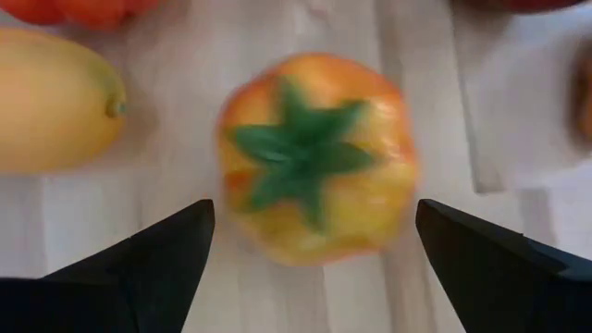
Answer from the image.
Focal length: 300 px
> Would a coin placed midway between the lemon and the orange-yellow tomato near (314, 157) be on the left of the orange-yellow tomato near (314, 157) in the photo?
yes
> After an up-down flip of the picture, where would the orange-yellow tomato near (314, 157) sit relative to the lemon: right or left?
right
